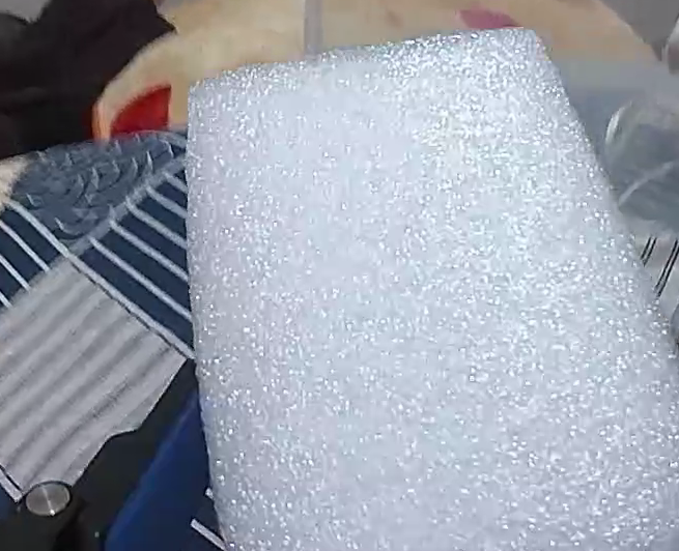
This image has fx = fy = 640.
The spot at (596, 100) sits 17.5 centimeters from the camera.
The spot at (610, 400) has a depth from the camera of 9.3 centimeters.
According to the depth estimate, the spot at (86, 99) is 65.0 centimeters from the camera.
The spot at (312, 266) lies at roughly 11.0 centimeters from the camera.
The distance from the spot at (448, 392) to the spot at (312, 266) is 3.2 centimeters.
